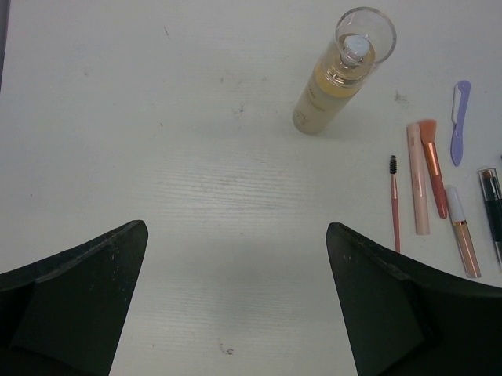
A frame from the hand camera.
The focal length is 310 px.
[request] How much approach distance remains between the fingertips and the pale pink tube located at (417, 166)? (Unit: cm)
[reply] 16.6 cm
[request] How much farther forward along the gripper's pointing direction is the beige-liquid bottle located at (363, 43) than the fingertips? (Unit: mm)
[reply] 129 mm
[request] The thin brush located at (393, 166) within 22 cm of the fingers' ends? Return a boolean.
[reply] false
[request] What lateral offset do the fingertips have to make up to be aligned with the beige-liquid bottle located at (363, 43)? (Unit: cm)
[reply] right: 8.4 cm
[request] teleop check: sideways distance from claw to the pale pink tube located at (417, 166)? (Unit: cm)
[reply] right: 20.0 cm
